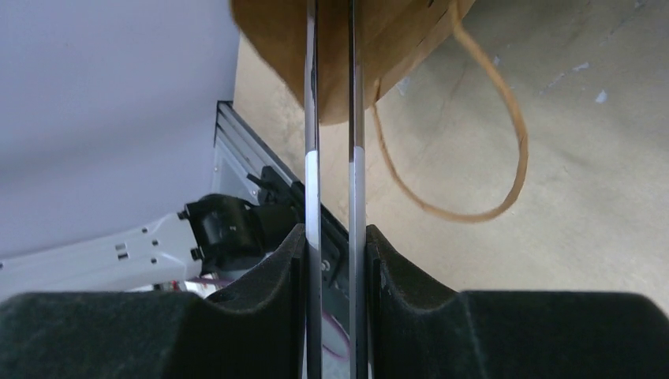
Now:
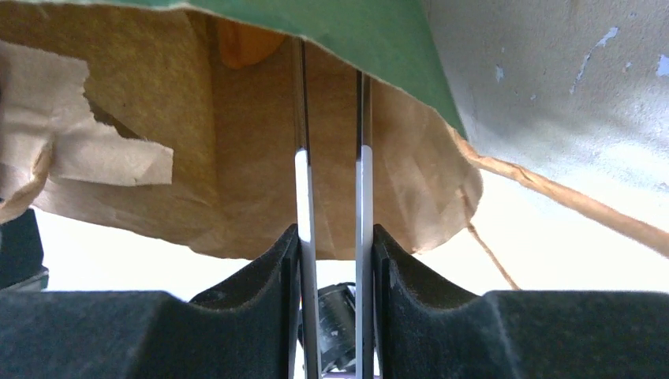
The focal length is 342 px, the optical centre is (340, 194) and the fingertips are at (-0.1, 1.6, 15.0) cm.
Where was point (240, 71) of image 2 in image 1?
out of view
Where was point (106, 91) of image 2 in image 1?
out of view
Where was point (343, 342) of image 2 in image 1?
[240, 236]
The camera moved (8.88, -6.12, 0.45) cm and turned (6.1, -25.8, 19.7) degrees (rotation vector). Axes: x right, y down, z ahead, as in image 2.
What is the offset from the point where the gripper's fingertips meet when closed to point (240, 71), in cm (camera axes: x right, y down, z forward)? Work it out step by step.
Match in image 1: out of view, so can't triangulate
Estimated depth: about 18.3 cm
Right of the camera = (x - centre x) * depth / focal length = (240 - 340) * 18.3 / 342 = -5.4 cm
Down from the camera = (y - centre y) * depth / focal length = (71 - 194) * 18.3 / 342 = -6.6 cm
From the fingertips = (right, down, depth) - fingertips = (-5.4, -6.6, 18.3) - (-0.1, 1.6, 15.0) = (-5.3, -8.2, 3.3) cm
Between the fingers? no
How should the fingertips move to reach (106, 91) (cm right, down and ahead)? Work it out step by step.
Match in image 1: out of view, so can't triangulate
Estimated depth: about 13.3 cm
Right of the camera: about -9.3 cm
Down from the camera: about -4.0 cm
From the fingertips = (right, down, depth) - fingertips = (-9.3, -4.0, 13.3) - (-0.1, 1.6, 15.0) = (-9.2, -5.6, -1.7) cm
Between the fingers? no
